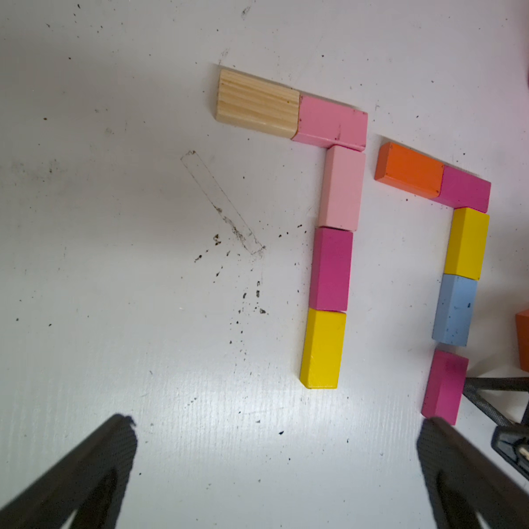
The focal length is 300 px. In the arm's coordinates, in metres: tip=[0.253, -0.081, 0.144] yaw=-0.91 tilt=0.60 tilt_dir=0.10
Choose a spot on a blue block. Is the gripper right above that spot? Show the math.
Blue block: pixel (454, 309)
Where the gripper would land: (217, 340)
Gap right in the image ~ 0.214 m
Gap up in the image ~ 0.015 m
Image right, in the arm's axes = (cos(yaw), sin(yaw)) = (cos(-0.91), sin(-0.91)) = (0.614, -0.790)
Image up, in the arm's axes = (-sin(yaw), cos(yaw)) = (0.790, 0.614)
Move = gap right * image right + gap up * image up = 0.214 * (0.614, -0.790) + 0.015 * (0.790, 0.614) = (0.143, -0.160) m
New position = tip + move = (0.253, -0.081) + (0.143, -0.160) = (0.396, -0.241) m
Distance to move = sqrt(0.143**2 + (-0.160)**2) = 0.215 m
Lined up (within 0.02 m)? 0.215 >= 0.02, so no
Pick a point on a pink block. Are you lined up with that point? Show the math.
Pink block: pixel (331, 124)
Where the gripper would land: (217, 340)
Gap right in the image ~ 0.083 m
Gap up in the image ~ 0.156 m
Image right, in the arm's axes = (cos(yaw), sin(yaw)) = (cos(-0.91), sin(-0.91)) = (0.614, -0.790)
Image up, in the arm's axes = (-sin(yaw), cos(yaw)) = (0.790, 0.614)
Move = gap right * image right + gap up * image up = 0.083 * (0.614, -0.790) + 0.156 * (0.790, 0.614) = (0.174, 0.030) m
New position = tip + move = (0.253, -0.081) + (0.174, 0.030) = (0.427, -0.051) m
Distance to move = sqrt(0.174**2 + 0.030**2) = 0.177 m
Lined up (within 0.02 m)? 0.177 >= 0.02, so no
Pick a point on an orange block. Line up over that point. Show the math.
Orange block: pixel (410, 171)
Where the gripper would land: (217, 340)
Gap right in the image ~ 0.161 m
Gap up in the image ~ 0.128 m
Image right, in the arm's axes = (cos(yaw), sin(yaw)) = (cos(-0.91), sin(-0.91)) = (0.614, -0.790)
Image up, in the arm's axes = (-sin(yaw), cos(yaw)) = (0.790, 0.614)
Move = gap right * image right + gap up * image up = 0.161 * (0.614, -0.790) + 0.128 * (0.790, 0.614) = (0.200, -0.049) m
New position = tip + move = (0.253, -0.081) + (0.200, -0.049) = (0.453, -0.130) m
Distance to move = sqrt(0.200**2 + (-0.049)**2) = 0.206 m
Lined up already (within 0.02 m)? 0.206 >= 0.02, so no
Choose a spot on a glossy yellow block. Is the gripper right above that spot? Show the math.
Glossy yellow block: pixel (325, 324)
Where the gripper would land: (217, 340)
Gap right in the image ~ 0.082 m
Gap up in the image ~ 0.009 m
Image right, in the arm's axes = (cos(yaw), sin(yaw)) = (cos(-0.91), sin(-0.91)) = (0.614, -0.790)
Image up, in the arm's axes = (-sin(yaw), cos(yaw)) = (0.790, 0.614)
Move = gap right * image right + gap up * image up = 0.082 * (0.614, -0.790) + 0.009 * (0.790, 0.614) = (0.057, -0.059) m
New position = tip + move = (0.253, -0.081) + (0.057, -0.059) = (0.310, -0.140) m
Distance to move = sqrt(0.057**2 + (-0.059)**2) = 0.082 m
Lined up (within 0.02 m)? 0.082 >= 0.02, so no
